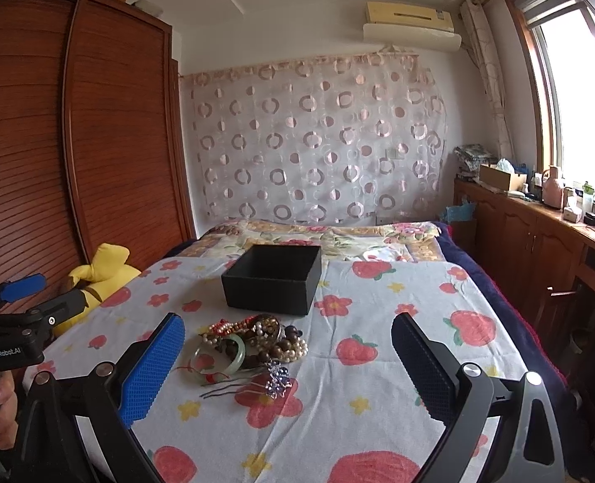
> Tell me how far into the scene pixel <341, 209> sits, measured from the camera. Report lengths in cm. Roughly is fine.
Its depth is about 223cm.
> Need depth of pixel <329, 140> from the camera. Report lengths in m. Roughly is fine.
I'd estimate 2.03m.
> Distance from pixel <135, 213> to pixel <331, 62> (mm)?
Close to 1907mm.
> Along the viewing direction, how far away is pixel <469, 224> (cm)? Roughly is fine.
It's roughly 161cm from the lens.
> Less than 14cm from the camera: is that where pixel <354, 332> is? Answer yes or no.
No.
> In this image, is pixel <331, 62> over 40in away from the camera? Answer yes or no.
Yes.
